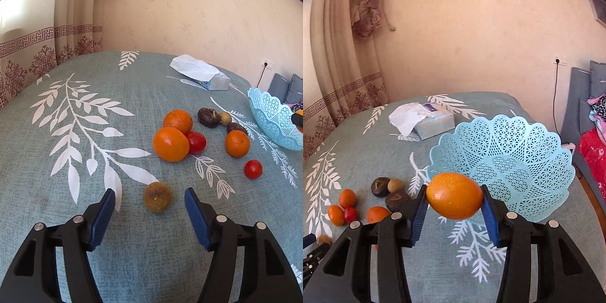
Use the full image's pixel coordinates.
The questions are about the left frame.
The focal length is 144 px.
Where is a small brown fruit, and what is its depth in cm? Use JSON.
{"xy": [157, 197], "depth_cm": 11.6}
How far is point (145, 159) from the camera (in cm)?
16.5
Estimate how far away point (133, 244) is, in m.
0.102
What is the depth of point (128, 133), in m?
0.189
